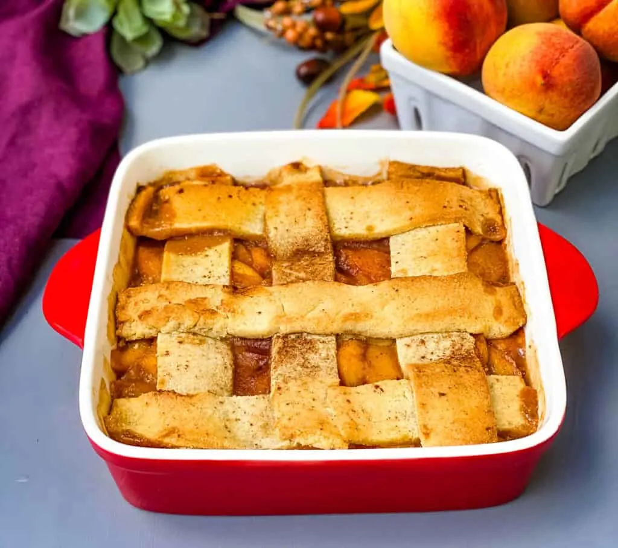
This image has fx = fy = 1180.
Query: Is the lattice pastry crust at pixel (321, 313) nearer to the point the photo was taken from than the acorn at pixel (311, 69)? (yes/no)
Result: Yes.
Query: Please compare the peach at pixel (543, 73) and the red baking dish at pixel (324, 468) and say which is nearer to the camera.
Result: Going with the red baking dish.
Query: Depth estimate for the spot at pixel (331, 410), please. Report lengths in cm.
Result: About 55.5 cm.
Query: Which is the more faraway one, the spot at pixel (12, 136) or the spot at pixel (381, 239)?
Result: The spot at pixel (12, 136).
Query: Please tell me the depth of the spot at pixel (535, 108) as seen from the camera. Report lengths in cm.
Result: 64.5 cm or so.
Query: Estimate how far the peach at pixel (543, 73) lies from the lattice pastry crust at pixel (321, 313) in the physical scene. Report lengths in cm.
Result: Roughly 17.9 cm in a straight line.
